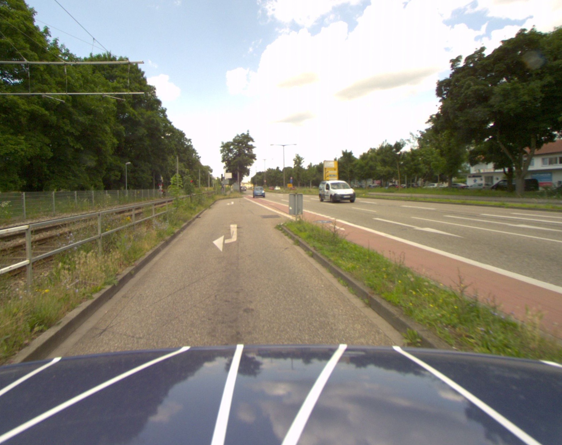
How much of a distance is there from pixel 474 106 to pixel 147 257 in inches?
1202

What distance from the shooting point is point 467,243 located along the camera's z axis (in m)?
8.46

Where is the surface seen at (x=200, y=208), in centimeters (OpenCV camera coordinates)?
(-526, -86, 1901)

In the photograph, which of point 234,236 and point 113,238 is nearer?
point 113,238

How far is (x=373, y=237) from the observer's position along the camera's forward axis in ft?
31.1

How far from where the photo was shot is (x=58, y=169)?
23.8m

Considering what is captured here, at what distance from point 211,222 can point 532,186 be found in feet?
141

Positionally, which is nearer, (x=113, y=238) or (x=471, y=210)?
(x=113, y=238)

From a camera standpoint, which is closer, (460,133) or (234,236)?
(234,236)

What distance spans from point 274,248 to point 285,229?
89.7 inches

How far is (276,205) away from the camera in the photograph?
23.4 meters

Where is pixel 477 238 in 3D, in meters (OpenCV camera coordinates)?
(5.17, 0.37, 9.10)

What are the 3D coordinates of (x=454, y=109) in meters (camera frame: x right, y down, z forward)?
(14.61, -9.79, 27.69)

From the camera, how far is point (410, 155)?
4717 cm

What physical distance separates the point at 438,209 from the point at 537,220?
16.5 ft

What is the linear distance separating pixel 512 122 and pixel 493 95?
7.46 metres

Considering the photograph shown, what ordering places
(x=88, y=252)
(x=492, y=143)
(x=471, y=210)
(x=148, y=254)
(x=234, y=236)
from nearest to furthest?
(x=88, y=252) → (x=148, y=254) → (x=234, y=236) → (x=471, y=210) → (x=492, y=143)

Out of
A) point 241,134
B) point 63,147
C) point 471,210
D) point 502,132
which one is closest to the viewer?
point 471,210

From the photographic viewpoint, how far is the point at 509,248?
784cm

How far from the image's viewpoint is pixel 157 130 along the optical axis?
40.9 metres

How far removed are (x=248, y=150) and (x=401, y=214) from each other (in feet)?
163

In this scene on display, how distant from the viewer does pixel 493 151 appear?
3167 centimetres

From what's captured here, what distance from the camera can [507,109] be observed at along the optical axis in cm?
2367
